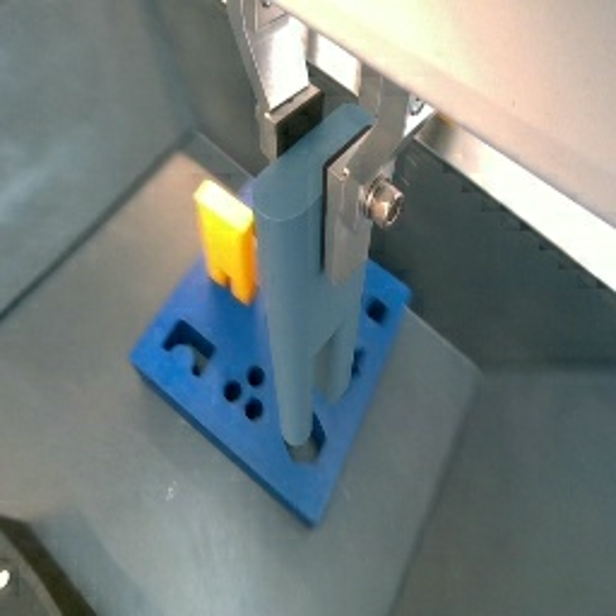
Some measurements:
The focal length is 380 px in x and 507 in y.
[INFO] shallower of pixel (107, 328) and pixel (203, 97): Pixel (107, 328)
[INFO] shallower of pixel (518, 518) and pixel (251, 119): Pixel (518, 518)
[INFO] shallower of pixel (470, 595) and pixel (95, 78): Pixel (470, 595)
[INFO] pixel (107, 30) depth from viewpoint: 49.5 cm
